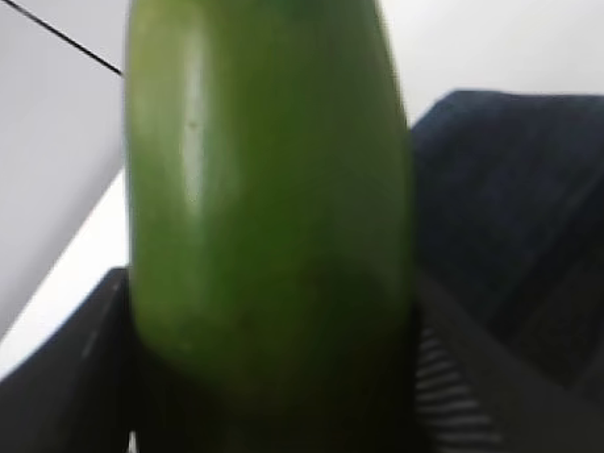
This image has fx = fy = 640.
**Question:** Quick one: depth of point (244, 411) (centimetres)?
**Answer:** Somewhere near 9.3 cm.

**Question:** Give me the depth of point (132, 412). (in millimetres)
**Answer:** 103 mm or so.

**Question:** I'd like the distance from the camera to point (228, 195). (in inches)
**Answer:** Roughly 3.3 in from the viewpoint.

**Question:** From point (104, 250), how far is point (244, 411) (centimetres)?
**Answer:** About 57.5 cm.

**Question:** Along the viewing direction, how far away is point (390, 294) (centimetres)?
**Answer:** Around 9.6 cm.

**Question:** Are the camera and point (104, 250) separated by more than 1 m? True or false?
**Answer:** False

